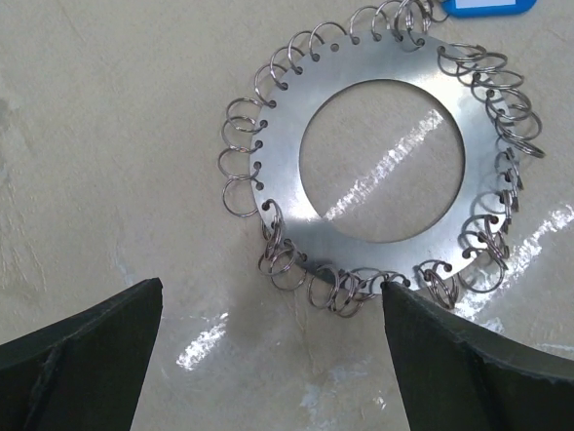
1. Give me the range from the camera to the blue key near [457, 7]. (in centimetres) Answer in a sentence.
The picture puts the blue key at a depth of 19.9 centimeters.
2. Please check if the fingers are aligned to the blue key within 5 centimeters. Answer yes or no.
no
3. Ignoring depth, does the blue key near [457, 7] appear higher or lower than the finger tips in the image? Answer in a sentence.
In the image, the blue key near [457, 7] appears higher than the finger tips.
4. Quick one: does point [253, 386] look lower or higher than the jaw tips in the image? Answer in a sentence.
In the image, point [253, 386] appears lower than the jaw tips.
